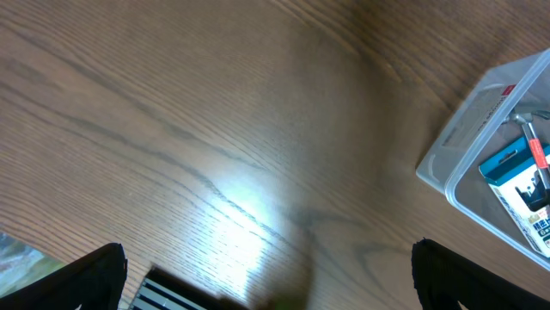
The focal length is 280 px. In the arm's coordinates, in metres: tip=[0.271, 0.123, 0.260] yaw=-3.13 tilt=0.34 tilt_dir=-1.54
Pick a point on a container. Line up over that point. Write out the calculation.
Container: pixel (514, 84)
Going straight down, the gripper lands at: (277, 157)
Error right in the picture ≈ 0.228 m
Error up in the picture ≈ 0.083 m
Picture right, in the arm's axes = (cos(yaw), sin(yaw)) = (cos(-3.13), sin(-3.13)) = (-1.000, -0.012)
Picture up, in the arm's axes = (-sin(yaw), cos(yaw)) = (0.012, -1.000)
Move = error right × picture right + error up × picture up = 0.228 × (-1.000, -0.012) + 0.083 × (0.012, -1.000) = (-0.227, -0.086) m
New position = tip + move = (0.271, 0.123) + (-0.227, -0.086) = (0.044, 0.037) m
Length of the move = √((-0.227)² + (-0.086)²) = 0.243 m
Already lined up (within 0.02 m)? 0.243 ≥ 0.02, so no
